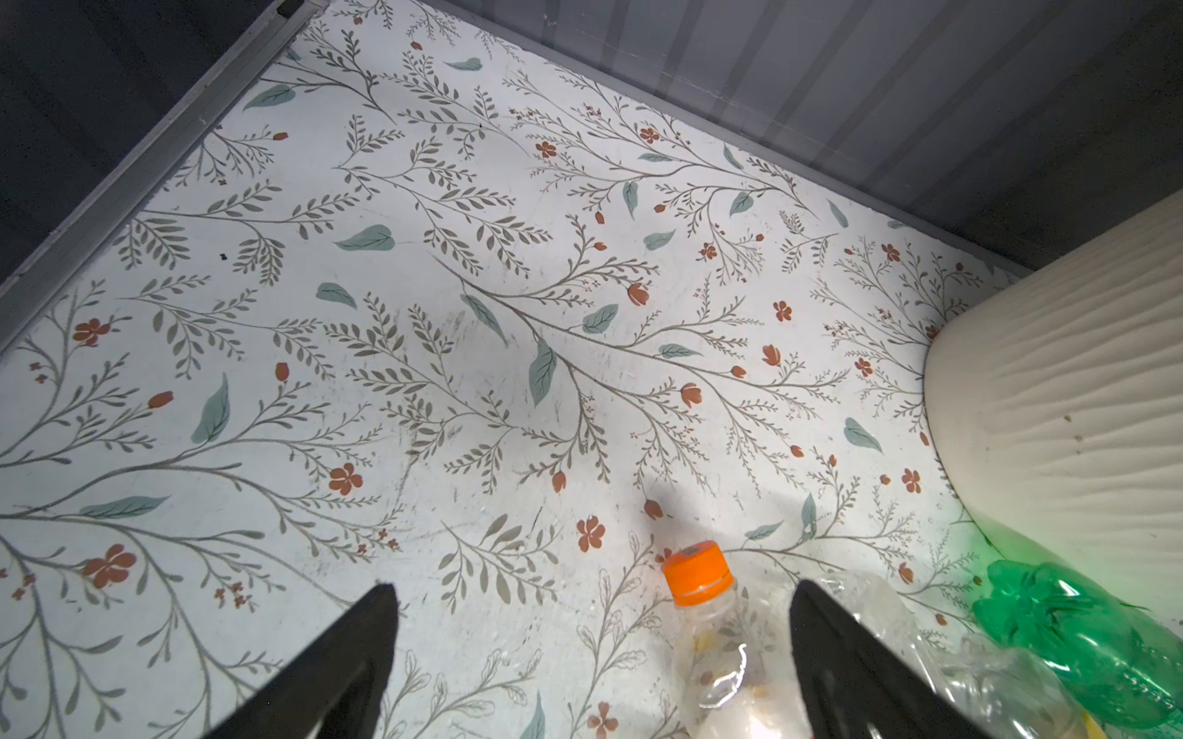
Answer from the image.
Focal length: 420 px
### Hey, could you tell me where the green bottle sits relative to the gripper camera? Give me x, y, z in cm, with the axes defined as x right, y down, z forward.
(25.8, 12.2, 22.8)

